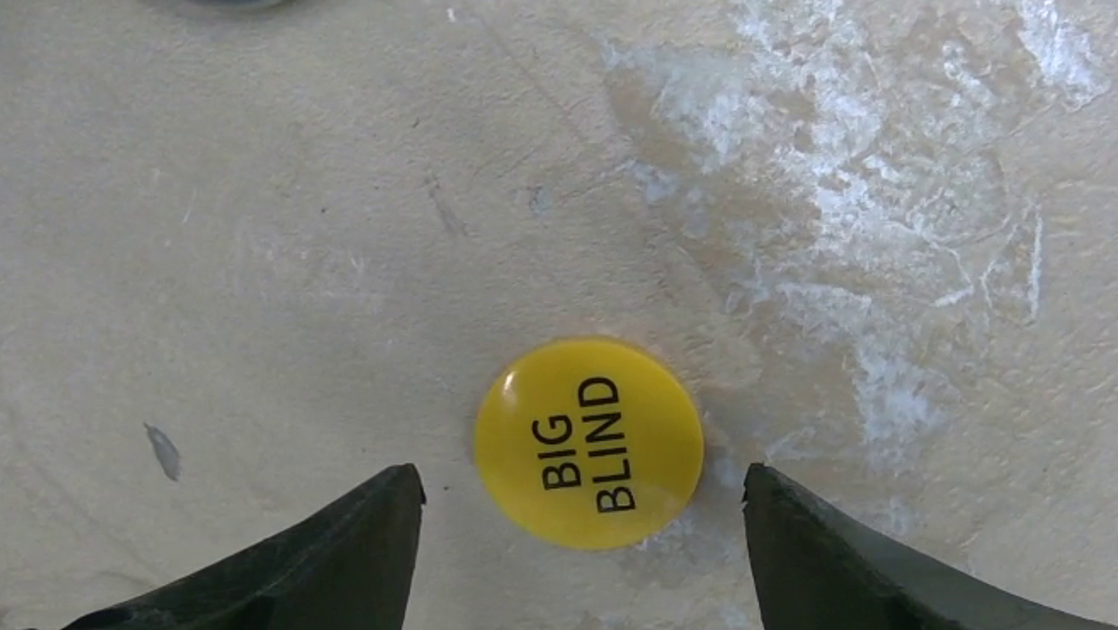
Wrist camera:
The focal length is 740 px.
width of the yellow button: 5 centimetres.
